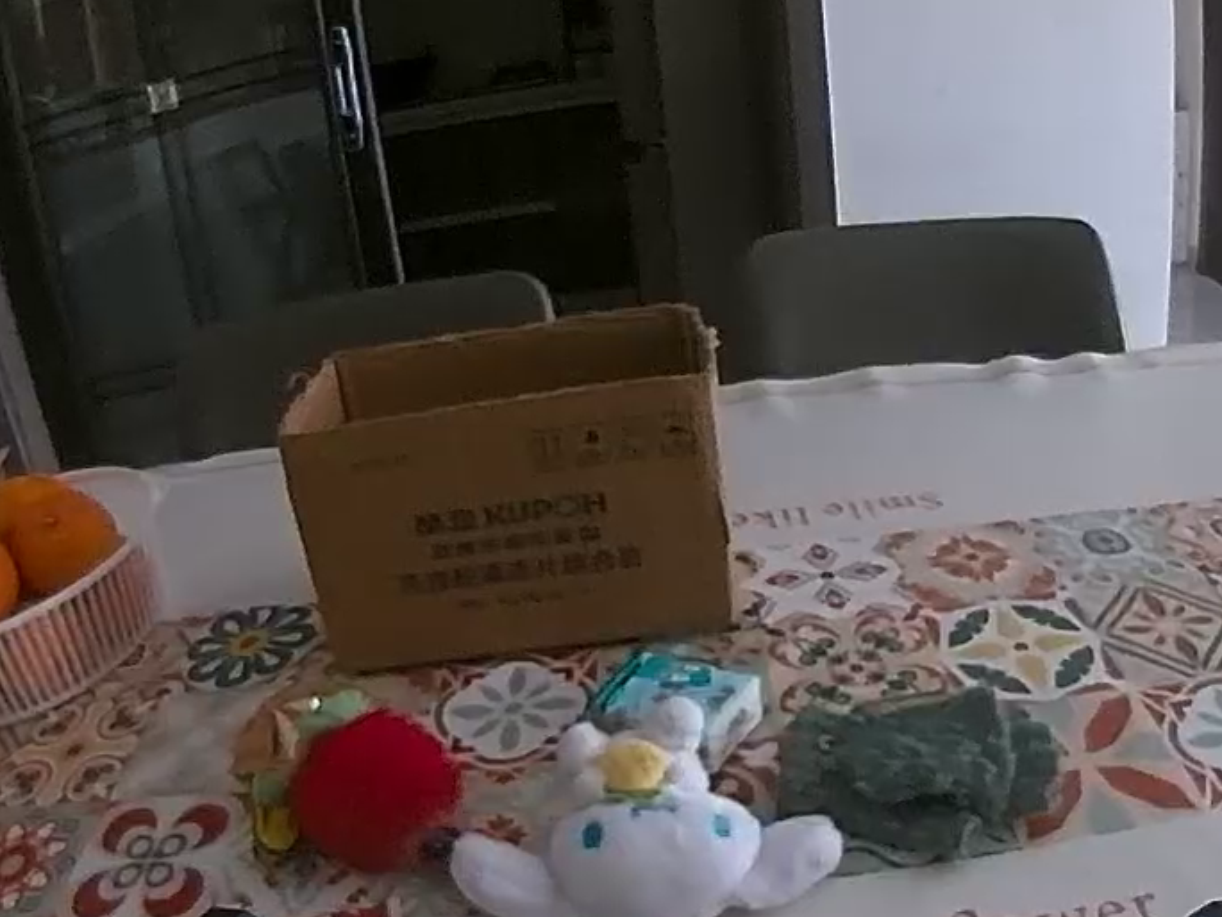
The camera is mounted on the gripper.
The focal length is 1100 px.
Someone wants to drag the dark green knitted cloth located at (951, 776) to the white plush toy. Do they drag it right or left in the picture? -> Left
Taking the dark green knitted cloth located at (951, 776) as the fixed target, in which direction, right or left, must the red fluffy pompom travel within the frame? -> Right
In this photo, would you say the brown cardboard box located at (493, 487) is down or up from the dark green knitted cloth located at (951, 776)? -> Up
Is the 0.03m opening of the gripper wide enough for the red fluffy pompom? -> No
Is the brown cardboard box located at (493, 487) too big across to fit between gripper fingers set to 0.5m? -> No
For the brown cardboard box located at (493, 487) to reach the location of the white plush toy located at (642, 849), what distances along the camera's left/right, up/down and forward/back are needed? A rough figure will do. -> Right: 0.09m, down: 0.15m, back: 0.15m
